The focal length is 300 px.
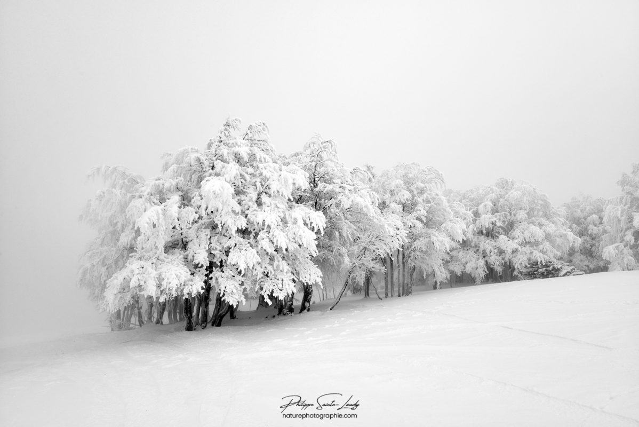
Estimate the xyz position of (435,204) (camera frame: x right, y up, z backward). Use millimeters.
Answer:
(7633, 614, -19703)

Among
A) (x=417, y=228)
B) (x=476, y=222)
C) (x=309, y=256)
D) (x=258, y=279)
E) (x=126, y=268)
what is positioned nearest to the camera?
(x=126, y=268)

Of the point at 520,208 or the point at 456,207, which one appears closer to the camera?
the point at 456,207

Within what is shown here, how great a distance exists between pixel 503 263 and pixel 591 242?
13138mm

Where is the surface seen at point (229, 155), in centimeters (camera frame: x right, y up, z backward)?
(-342, 220, -1141)

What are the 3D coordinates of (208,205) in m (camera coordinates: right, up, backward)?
(-3.66, 0.25, -9.84)

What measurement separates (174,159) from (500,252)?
26.8m

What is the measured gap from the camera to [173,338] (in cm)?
1072

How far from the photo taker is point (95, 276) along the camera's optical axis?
476 inches

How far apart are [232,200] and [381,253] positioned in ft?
29.1

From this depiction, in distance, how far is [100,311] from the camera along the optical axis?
11609 mm

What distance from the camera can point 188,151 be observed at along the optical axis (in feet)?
39.3

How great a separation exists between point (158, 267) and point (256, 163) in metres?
5.15

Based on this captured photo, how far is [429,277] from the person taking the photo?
32156mm

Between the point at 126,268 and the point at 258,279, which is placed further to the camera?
the point at 258,279

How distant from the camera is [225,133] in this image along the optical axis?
39.8 ft

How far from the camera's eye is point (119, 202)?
10.4 meters

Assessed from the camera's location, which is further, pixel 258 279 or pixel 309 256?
pixel 309 256

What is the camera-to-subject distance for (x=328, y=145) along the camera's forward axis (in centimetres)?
1453

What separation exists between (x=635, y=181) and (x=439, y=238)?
1471 centimetres

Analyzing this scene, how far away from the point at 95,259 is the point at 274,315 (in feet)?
27.0

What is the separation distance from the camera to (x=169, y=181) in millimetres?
10531

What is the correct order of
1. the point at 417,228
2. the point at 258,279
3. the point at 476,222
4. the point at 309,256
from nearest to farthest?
the point at 258,279 < the point at 309,256 < the point at 417,228 < the point at 476,222
